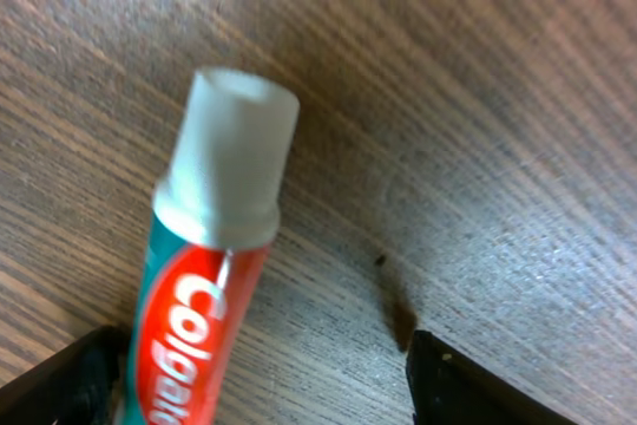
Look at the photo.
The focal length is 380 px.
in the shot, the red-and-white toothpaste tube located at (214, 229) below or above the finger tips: above
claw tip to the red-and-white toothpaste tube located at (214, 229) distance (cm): 4.2
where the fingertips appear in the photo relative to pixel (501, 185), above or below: below
